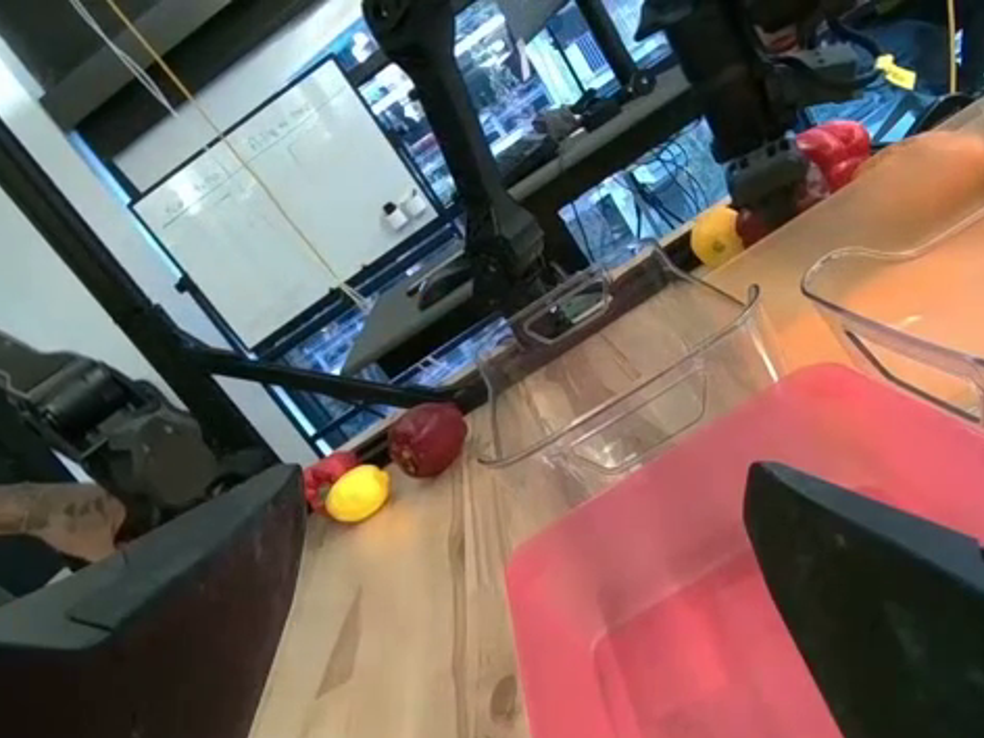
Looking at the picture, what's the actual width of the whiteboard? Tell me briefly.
Around 1.14 meters, I'd say.
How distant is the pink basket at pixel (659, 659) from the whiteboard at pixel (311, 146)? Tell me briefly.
About 3.20 meters apart.
